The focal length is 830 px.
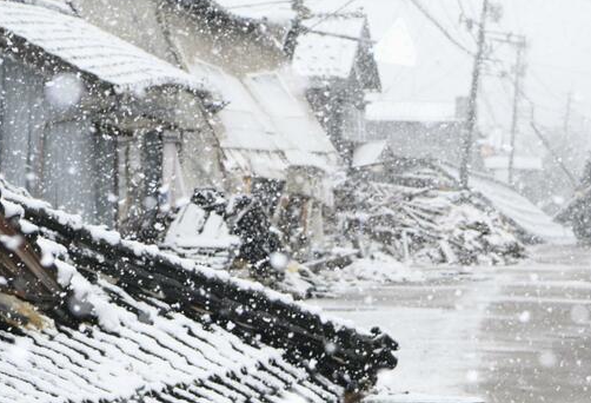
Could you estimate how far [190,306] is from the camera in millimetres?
7400

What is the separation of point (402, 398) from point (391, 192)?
27.2 meters

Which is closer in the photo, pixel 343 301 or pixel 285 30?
pixel 343 301

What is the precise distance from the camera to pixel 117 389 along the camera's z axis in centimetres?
541

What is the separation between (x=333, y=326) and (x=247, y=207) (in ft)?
34.1

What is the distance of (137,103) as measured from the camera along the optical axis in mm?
15957

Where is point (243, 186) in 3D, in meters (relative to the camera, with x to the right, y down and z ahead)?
(-1.29, -0.38, 21.03)

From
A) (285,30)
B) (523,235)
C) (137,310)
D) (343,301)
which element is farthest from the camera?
(523,235)

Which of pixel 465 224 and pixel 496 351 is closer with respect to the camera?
pixel 496 351

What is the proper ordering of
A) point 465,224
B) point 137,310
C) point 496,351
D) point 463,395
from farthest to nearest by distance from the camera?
point 465,224, point 496,351, point 463,395, point 137,310

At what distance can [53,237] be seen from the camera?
7135 mm

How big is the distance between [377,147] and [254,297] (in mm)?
31974

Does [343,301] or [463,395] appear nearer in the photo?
[463,395]

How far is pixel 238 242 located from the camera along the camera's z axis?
16.7 meters

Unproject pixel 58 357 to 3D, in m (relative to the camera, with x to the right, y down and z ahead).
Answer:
(-1.49, 0.98, 5.53)

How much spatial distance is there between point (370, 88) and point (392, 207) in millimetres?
9881

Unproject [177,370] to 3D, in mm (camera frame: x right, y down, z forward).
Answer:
(-831, 1198, 6126)

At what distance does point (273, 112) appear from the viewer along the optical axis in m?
26.3

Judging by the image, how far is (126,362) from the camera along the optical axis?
5959 millimetres

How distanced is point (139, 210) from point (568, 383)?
9907mm

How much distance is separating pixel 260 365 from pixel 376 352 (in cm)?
110

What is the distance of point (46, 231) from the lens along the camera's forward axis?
282 inches

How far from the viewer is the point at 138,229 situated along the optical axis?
53.4ft
